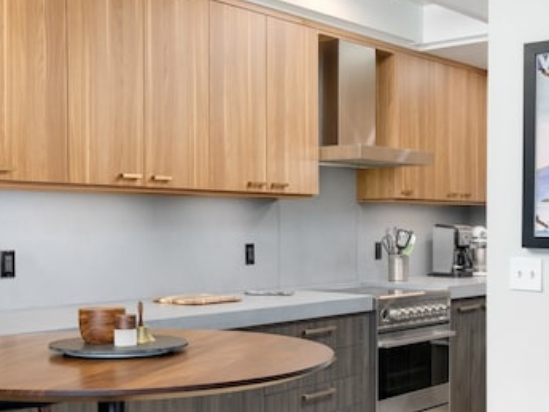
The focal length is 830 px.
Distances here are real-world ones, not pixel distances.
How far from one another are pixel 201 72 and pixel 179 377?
245 cm

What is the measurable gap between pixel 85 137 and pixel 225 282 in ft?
4.63

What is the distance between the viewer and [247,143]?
13.6ft

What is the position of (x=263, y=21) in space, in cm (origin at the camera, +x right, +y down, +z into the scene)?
(-6, -95, 425)

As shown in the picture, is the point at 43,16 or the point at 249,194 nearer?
the point at 43,16

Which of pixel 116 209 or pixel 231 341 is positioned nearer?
pixel 231 341

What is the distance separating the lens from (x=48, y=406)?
250 centimetres

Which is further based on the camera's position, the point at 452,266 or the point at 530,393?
the point at 452,266

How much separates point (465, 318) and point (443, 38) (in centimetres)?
176

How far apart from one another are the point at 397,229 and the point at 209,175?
1.81m

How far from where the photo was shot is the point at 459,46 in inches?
207

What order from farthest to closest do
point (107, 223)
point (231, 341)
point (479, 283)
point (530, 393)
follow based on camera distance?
point (479, 283)
point (107, 223)
point (530, 393)
point (231, 341)

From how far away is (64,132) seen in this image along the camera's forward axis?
10.9ft

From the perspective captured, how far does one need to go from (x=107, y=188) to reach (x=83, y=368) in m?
1.81

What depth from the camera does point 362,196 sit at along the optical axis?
540cm

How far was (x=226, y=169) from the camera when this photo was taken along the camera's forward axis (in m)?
4.04

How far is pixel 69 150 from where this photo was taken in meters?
3.35

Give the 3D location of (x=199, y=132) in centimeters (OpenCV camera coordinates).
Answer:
(-35, -35, 391)

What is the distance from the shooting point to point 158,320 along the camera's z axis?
10.6 ft

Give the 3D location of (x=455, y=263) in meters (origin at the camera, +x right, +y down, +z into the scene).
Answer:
(1.29, 0.41, 5.94)

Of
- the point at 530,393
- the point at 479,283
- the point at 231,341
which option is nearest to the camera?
the point at 231,341

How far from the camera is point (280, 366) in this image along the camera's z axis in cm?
181

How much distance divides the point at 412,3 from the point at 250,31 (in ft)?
5.11
